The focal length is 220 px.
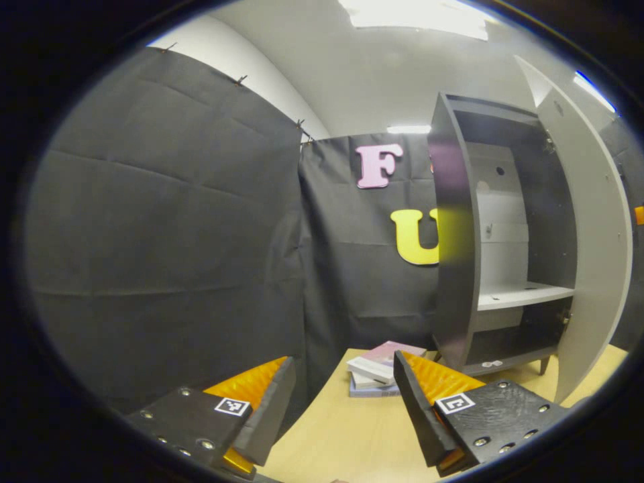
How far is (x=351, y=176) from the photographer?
1.26 meters

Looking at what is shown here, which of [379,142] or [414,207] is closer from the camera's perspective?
[414,207]

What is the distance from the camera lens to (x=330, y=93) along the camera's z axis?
2.27 meters

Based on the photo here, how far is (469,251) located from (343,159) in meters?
1.13

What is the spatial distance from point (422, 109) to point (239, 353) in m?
3.69

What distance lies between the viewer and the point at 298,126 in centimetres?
135.4

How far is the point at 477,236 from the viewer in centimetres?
37.4

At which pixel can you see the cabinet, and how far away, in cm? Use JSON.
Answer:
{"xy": [500, 235], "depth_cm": 58.4}

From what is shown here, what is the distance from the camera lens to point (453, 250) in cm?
53.1

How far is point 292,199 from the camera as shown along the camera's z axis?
3.989ft

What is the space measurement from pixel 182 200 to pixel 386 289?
98.1 centimetres

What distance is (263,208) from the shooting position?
978 millimetres

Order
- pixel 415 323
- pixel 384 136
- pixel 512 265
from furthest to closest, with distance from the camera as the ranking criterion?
pixel 384 136, pixel 415 323, pixel 512 265

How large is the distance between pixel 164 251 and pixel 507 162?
1310 mm

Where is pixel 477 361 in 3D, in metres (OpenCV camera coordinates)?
(0.427, 0.384, 0.386)

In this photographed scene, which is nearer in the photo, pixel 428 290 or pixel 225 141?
pixel 225 141

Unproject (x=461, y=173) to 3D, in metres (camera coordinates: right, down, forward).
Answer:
(0.340, -0.195, 0.424)

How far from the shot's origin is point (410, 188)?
3.725 feet
